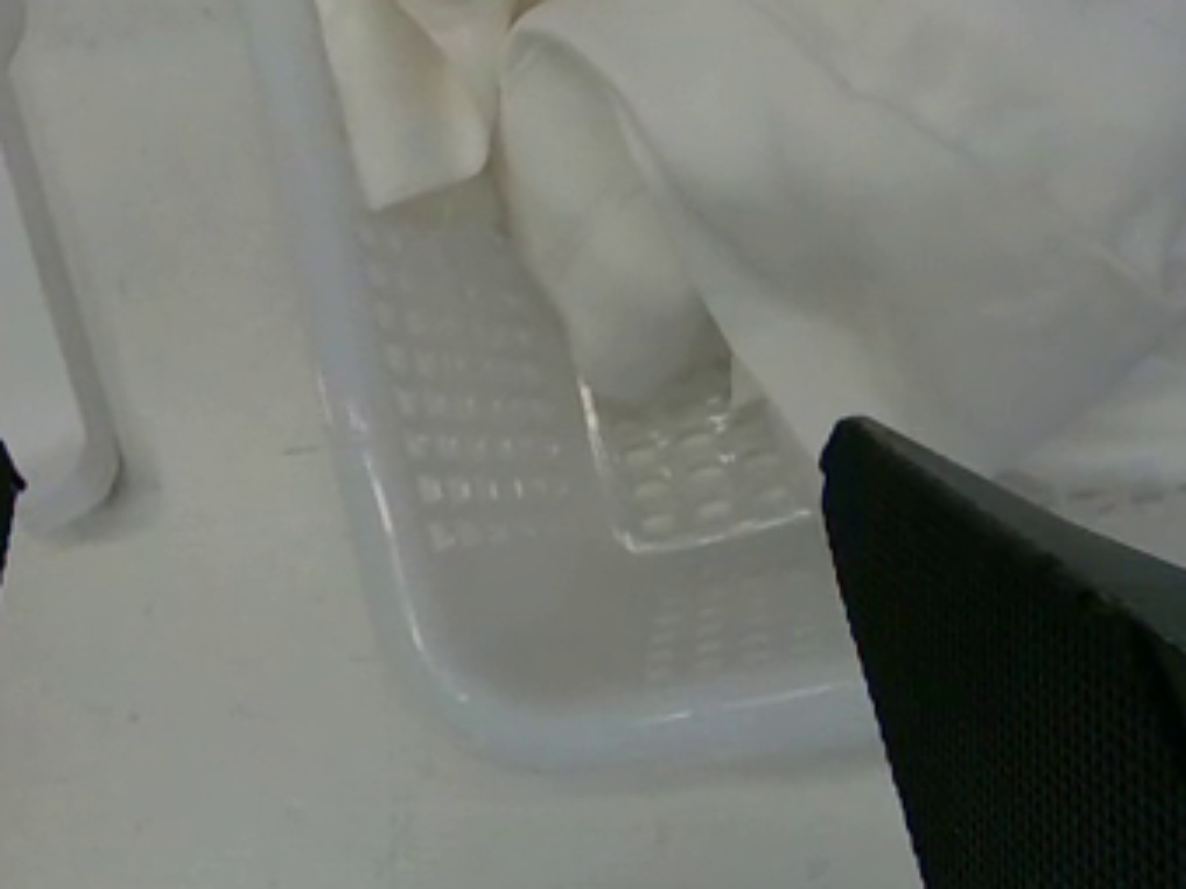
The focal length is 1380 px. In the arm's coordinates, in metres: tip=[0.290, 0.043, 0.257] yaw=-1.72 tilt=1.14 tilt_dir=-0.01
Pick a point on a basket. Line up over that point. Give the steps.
Basket: at (599, 582)
Spot straight below the gripper: (686, 524)
Offset right in the picture ~ -0.020 m
Offset up in the picture ~ -0.015 m
Picture right, in the arm's axes = (cos(yaw), sin(yaw)) = (cos(-1.72), sin(-1.72)) = (-0.149, -0.989)
Picture up, in the arm's axes = (-sin(yaw), cos(yaw)) = (0.989, -0.149)
Move = offset right * picture right + offset up * picture up = -0.020 * (-0.149, -0.989) + (-0.015) * (0.989, -0.149) = (-0.012, 0.022) m
Goal = tip + move = (0.290, 0.043) + (-0.012, 0.022) = (0.278, 0.065) m
Distance to move = sqrt((-0.012)**2 + 0.022**2) = 0.025 m
Already lined up (within 0.02 m)? 0.025 >= 0.02, so no
